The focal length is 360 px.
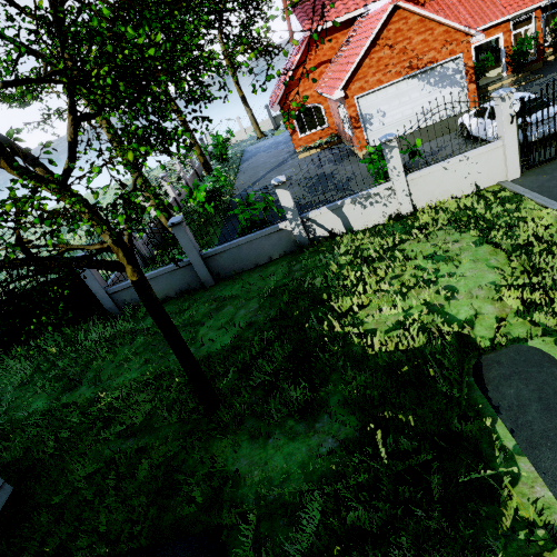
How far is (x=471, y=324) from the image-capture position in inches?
247

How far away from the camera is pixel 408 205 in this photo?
10.4 metres

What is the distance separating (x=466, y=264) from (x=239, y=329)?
17.7 feet

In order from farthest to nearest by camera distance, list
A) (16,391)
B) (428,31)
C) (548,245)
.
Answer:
(428,31) > (16,391) > (548,245)

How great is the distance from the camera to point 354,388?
20.0 ft

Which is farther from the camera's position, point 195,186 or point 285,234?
point 195,186

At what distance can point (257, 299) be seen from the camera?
31.5ft

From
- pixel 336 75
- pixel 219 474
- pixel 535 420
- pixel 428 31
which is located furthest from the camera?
pixel 336 75

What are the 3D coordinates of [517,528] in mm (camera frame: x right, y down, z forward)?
(2613, 2704, 3987)

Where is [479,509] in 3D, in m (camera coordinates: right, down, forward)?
(2.31, 2.62, 4.18)

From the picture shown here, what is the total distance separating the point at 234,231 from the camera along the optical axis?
15.4 metres

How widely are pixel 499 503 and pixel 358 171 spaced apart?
45.4ft

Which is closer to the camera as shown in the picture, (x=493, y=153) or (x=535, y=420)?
(x=535, y=420)

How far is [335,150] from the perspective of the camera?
20.3 m

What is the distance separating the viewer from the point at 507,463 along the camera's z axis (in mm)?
4524

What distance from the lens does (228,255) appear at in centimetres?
1125

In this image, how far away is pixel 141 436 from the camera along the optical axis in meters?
7.22

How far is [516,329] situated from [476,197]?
5.17 meters

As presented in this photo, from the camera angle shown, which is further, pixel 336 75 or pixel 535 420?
pixel 336 75

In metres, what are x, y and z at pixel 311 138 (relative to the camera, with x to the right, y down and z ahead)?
(2.19, -9.12, 22.24)

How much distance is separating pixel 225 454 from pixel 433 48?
17.5 meters

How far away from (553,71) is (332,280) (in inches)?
752

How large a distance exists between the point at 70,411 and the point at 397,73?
681 inches
